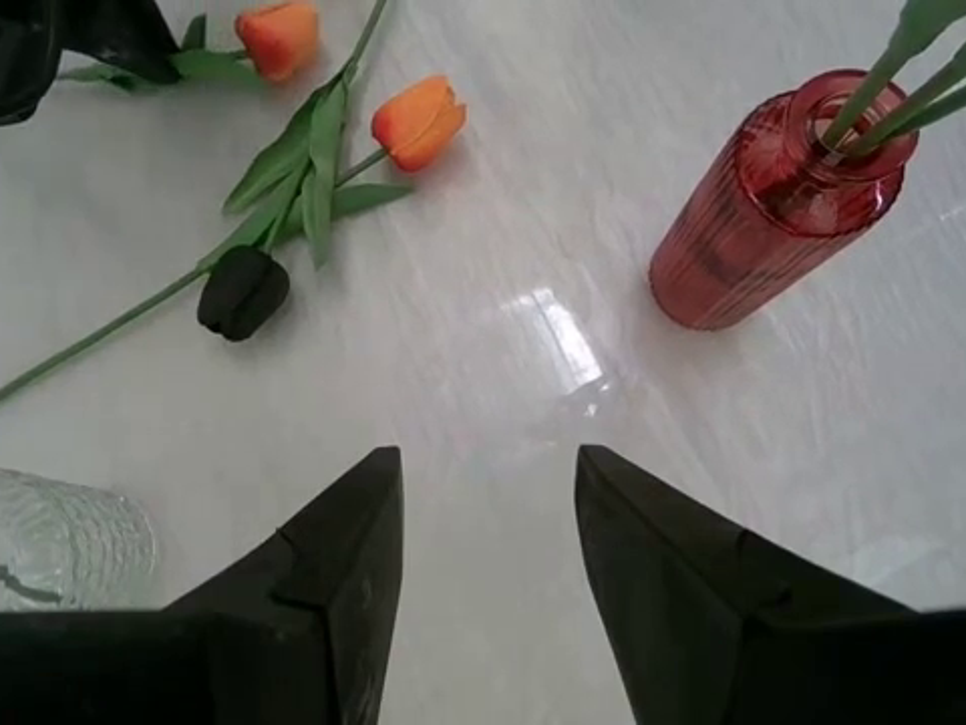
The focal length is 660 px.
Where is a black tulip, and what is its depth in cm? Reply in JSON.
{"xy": [240, 297], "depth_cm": 29.2}
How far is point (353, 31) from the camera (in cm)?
35.3
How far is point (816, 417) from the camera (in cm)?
28.6
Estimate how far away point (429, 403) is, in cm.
30.5
